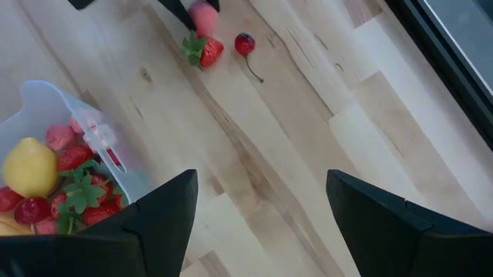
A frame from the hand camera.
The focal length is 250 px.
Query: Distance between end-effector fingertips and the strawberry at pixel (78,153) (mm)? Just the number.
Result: 211
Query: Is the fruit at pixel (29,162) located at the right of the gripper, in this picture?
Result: no
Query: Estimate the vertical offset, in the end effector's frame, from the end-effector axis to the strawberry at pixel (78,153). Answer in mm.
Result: 42 down
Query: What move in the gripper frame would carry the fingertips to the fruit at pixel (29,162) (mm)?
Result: 208 left, 46 down and 108 forward
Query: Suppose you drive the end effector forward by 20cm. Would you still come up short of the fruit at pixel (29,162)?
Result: no
